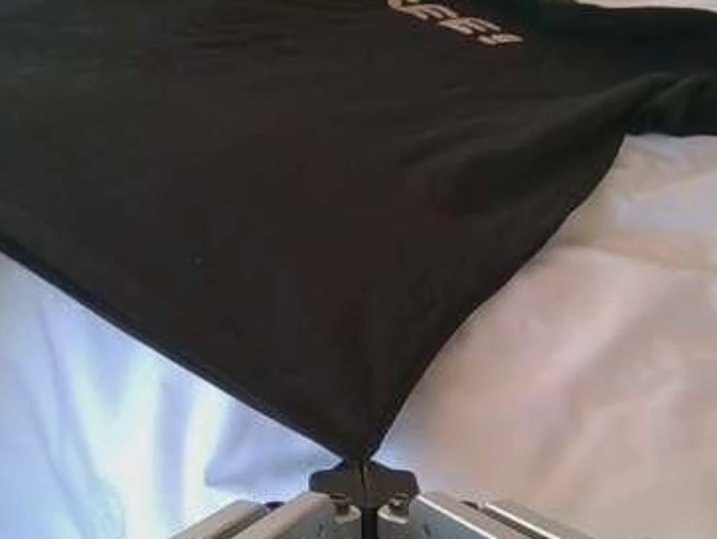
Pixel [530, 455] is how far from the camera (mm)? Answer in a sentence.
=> The z-distance from the camera to pixel [530, 455] is 273 millimeters.
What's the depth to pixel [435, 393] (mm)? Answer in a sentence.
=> Looking through the camera, pixel [435, 393] is about 293 millimeters away.
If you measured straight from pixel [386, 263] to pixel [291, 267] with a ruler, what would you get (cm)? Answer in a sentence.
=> The straight-line distance between pixel [386, 263] and pixel [291, 267] is 4.3 centimeters.
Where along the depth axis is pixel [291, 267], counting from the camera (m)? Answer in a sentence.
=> Seen from the camera, pixel [291, 267] lies at a depth of 0.335 meters.
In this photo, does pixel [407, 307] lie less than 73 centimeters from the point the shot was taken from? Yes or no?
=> Yes.
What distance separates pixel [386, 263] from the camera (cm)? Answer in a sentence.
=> From the lens, pixel [386, 263] is about 34.7 centimeters away.
